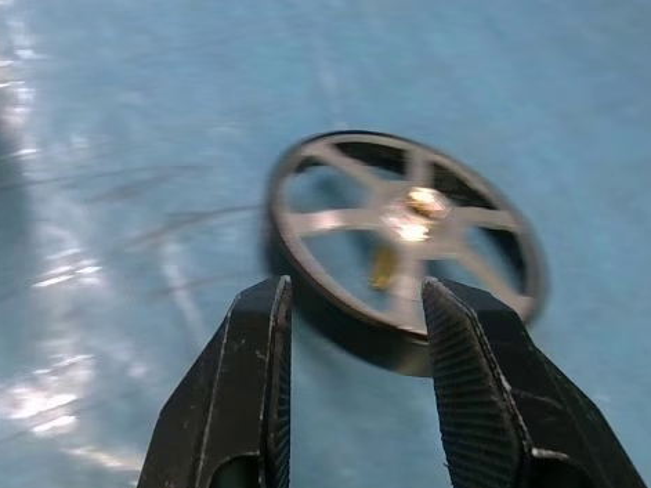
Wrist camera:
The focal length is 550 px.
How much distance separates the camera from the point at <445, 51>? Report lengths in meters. 0.229 m.
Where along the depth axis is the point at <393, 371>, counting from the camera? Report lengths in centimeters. 15.3 cm.
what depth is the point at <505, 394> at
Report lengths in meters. 0.067 m.
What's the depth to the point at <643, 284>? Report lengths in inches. 7.8 in.
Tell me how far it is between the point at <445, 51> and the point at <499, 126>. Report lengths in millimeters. 41 mm.
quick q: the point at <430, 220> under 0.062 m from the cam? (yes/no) No.
